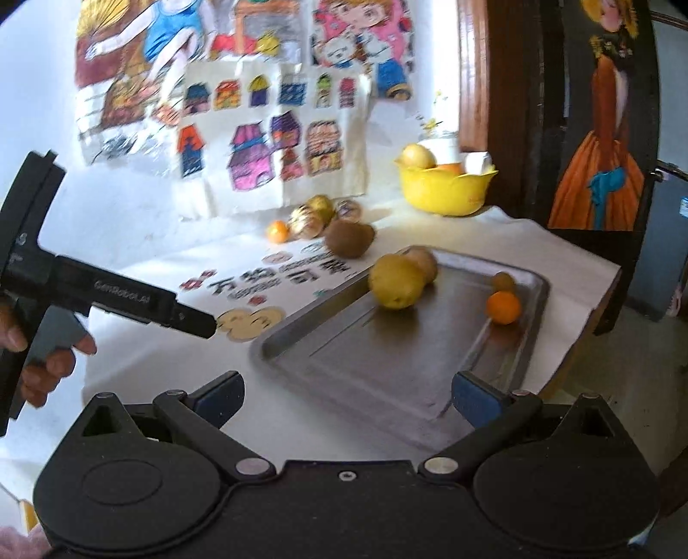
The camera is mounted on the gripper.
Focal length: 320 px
Which way do you tap the yellow pear, right or left in this view, to open the gap between it and the small brown fruit at 503,282?
Left
If the kiwi were moved halfway toward the small brown fruit at 503,282, would it then be left of the small brown fruit at 503,282 in the camera's view?
Yes
If this photo were flipped vertically, top to bottom, would the orange at 277,231 be on the left or right side of the yellow pear?
Left
